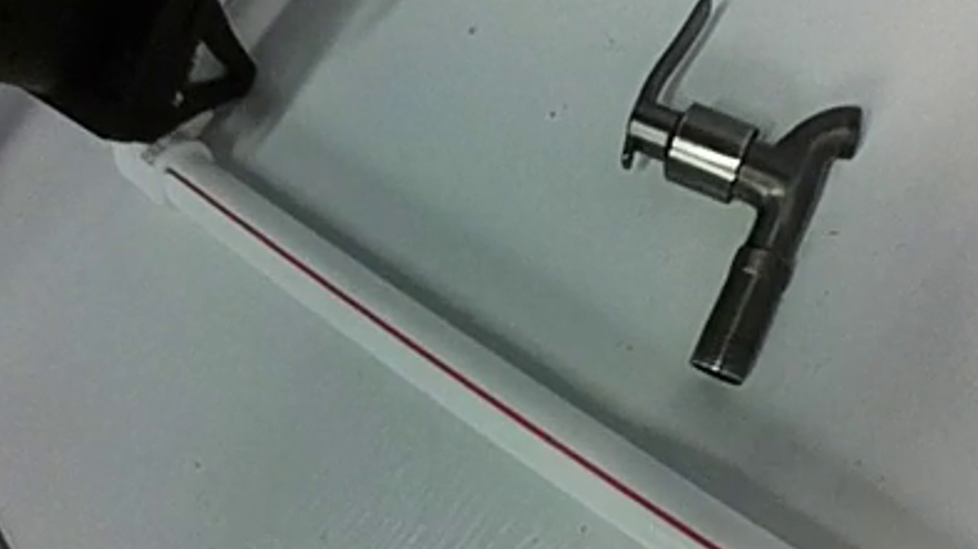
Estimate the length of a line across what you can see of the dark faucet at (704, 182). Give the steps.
True size ≈ 7.0 cm
Endpoints: (623, 144), (804, 230)
Size in the image = √((804 − 623)² + (230 − 144)²) = 200 px
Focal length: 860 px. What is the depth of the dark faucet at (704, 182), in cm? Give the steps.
Depth = focal length × true size / size in the image = 860 × 7.0 / 200 = 30.1 cm
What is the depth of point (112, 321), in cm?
36.3
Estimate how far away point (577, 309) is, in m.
0.306
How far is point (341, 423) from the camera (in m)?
0.319
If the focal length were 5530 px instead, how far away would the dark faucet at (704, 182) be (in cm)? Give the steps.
Depth = focal length × true size / size in the image = 5530 × 7.0 / 200 = 193.6 cm
